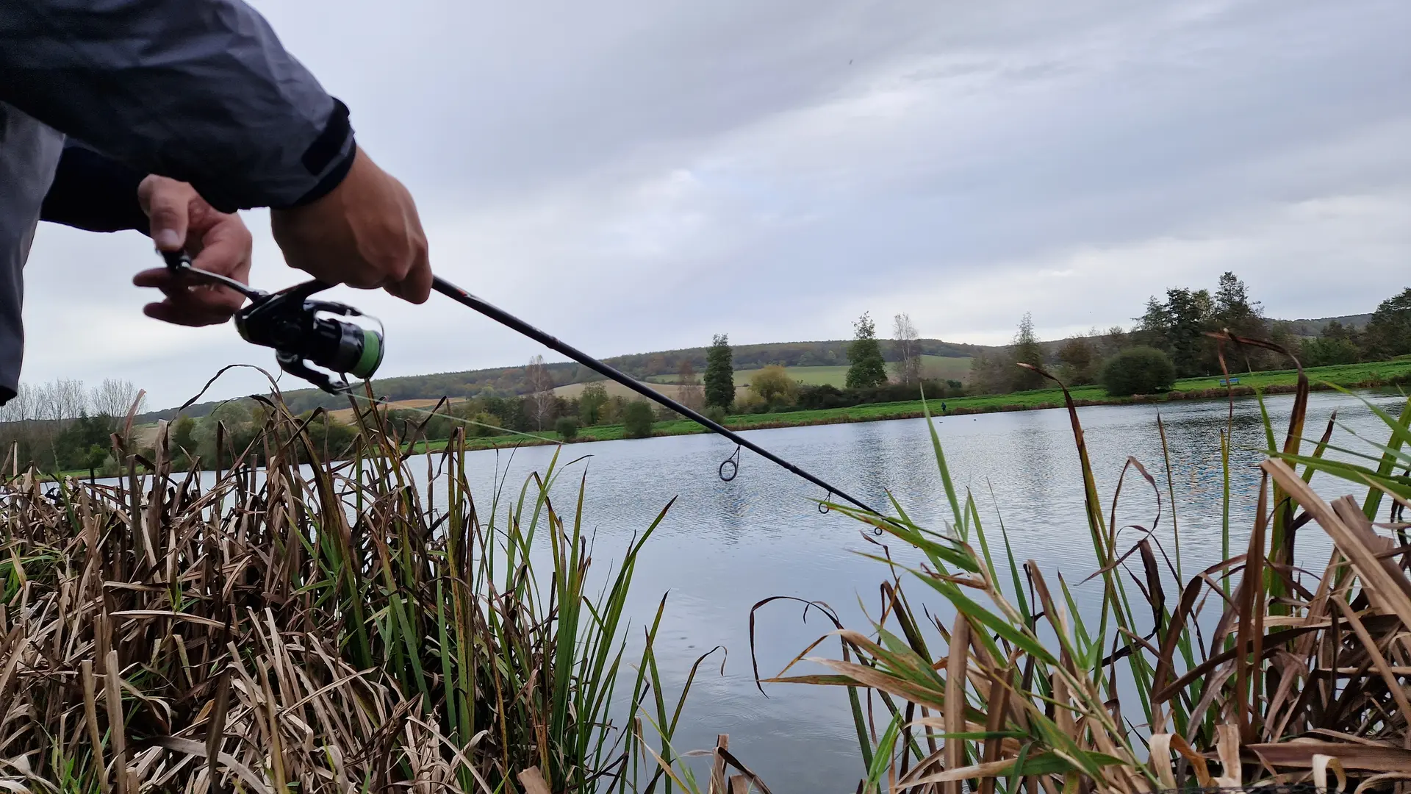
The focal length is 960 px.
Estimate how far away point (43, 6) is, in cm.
61.9
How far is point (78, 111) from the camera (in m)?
0.646
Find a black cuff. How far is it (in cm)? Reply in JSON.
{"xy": [331, 154], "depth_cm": 71.2}
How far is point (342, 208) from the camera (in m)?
0.732
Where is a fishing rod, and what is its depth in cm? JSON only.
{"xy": [366, 353], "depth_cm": 106.5}
